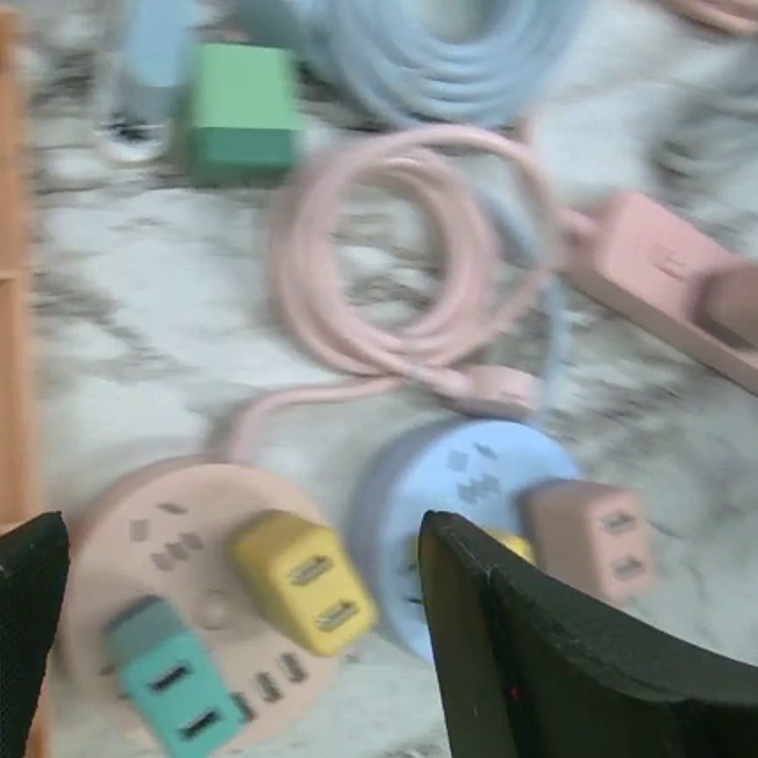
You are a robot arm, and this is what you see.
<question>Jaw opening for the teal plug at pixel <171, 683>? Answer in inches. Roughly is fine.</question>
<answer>~1in</answer>
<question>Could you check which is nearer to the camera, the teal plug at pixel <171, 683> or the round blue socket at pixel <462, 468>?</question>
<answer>the teal plug</answer>
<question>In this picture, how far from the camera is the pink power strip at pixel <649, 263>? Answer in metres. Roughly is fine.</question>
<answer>~0.34m</answer>
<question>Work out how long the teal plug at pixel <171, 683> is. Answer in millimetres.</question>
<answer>~52mm</answer>
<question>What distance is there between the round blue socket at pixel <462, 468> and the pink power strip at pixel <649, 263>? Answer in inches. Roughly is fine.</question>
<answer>~5in</answer>
